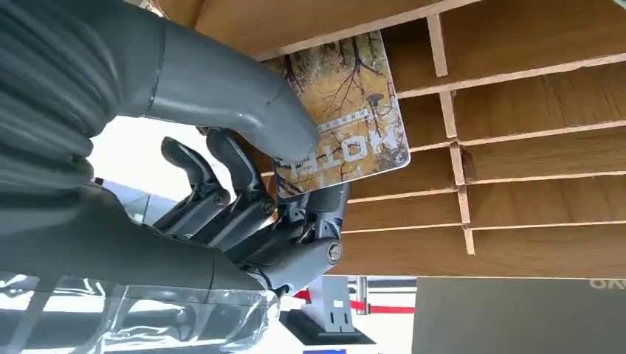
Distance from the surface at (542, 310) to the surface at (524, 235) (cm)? 13.2
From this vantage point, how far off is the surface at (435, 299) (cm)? 31.5
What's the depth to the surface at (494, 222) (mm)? 173
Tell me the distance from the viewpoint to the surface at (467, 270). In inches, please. 7.8
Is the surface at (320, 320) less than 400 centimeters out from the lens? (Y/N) Y
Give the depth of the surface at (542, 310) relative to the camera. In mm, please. 269
